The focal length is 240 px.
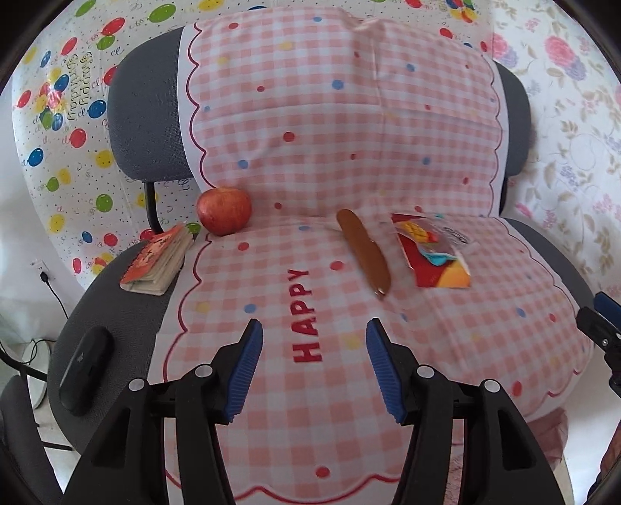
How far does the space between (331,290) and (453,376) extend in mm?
141

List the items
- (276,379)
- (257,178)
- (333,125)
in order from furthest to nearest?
(257,178), (333,125), (276,379)

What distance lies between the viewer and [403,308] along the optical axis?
223mm

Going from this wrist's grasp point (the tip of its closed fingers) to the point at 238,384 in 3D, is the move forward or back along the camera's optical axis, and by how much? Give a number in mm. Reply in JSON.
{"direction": "back", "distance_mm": 54}

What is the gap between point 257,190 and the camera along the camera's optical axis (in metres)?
0.350

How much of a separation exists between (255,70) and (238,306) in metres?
0.300

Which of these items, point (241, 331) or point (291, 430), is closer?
point (291, 430)

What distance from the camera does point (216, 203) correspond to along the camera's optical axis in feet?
0.975

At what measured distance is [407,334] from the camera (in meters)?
0.188

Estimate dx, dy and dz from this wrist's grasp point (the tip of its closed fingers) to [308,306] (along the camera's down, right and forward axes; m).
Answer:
(0.004, -0.003, 0.089)

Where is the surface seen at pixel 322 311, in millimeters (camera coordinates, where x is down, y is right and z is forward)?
(42, 9, 214)

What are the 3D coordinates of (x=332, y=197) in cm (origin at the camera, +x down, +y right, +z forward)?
(-10.3, 3.0, 35.8)

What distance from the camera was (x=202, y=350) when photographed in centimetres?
18.7

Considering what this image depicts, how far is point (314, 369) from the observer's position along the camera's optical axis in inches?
6.79

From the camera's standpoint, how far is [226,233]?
0.325m

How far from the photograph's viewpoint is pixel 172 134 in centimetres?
26.6

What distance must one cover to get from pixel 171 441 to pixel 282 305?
0.162 meters

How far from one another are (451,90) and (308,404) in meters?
0.474

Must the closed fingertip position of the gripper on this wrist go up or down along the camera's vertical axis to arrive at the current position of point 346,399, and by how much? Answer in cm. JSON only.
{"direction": "down", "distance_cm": 6.2}

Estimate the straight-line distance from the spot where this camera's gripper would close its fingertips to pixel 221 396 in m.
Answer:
0.071

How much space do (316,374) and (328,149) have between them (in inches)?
10.99

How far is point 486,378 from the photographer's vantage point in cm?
15.1

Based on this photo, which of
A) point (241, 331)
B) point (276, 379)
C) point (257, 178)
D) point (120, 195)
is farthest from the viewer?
point (120, 195)

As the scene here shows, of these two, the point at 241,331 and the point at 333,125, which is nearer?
the point at 241,331

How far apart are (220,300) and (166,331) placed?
6.8 cm

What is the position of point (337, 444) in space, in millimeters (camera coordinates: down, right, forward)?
(121, 17, 127)

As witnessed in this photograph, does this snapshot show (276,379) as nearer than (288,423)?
No
